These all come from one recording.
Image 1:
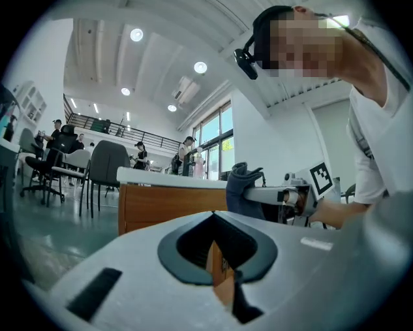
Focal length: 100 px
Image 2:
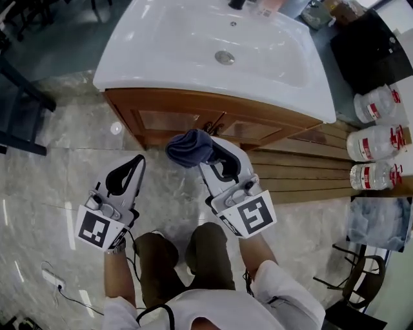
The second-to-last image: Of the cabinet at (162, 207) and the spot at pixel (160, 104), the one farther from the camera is the spot at pixel (160, 104).
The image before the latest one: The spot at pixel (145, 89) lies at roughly 15 feet from the camera.
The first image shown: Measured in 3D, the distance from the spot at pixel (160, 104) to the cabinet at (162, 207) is 26 feet.
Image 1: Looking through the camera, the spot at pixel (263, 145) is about 8 feet away.
